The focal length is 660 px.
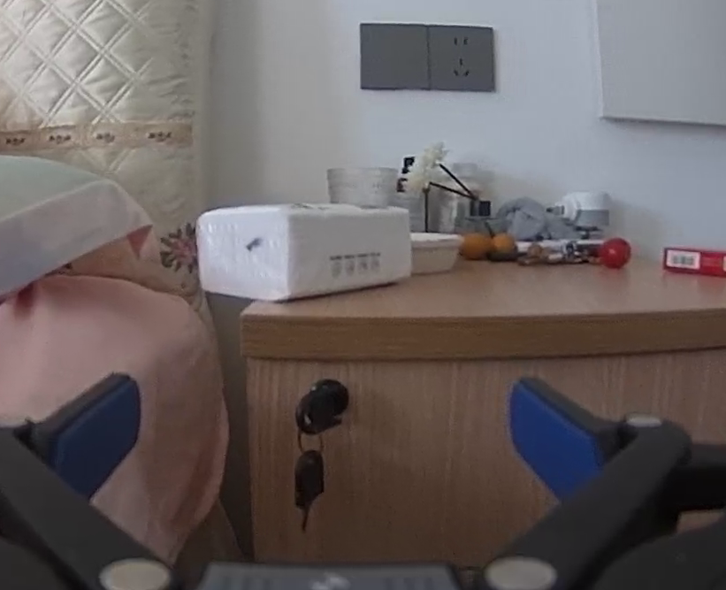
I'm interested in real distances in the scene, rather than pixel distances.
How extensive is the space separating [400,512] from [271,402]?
105mm

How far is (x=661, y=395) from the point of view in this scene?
14.79 inches

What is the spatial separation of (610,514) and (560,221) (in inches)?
27.91

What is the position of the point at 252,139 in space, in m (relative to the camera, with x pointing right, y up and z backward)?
(-0.135, 0.190, -0.780)

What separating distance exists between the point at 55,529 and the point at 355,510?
1.107 ft

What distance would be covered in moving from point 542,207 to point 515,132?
0.124 metres

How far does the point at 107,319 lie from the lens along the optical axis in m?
0.458

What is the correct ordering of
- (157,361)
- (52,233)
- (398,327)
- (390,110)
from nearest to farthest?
(398,327), (52,233), (157,361), (390,110)

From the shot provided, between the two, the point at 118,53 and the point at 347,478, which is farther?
the point at 118,53

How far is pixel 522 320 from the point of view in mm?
360

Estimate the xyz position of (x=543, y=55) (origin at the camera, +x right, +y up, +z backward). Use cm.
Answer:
(23.5, 30.3, -77.9)

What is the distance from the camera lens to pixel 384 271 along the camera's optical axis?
0.469 metres

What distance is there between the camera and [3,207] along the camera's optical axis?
0.392 meters

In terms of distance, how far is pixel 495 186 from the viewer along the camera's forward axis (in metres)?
0.803

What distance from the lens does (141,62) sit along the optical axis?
0.635m

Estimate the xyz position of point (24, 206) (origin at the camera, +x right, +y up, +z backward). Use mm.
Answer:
(-234, 57, -407)

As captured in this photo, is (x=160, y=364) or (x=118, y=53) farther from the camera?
(x=118, y=53)

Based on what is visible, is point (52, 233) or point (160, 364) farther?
point (160, 364)

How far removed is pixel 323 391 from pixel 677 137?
68.4 cm

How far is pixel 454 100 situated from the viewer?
78.5 cm

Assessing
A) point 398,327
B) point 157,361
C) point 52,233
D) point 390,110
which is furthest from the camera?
point 390,110

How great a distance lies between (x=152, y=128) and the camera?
64.4 cm

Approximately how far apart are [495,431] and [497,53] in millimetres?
561
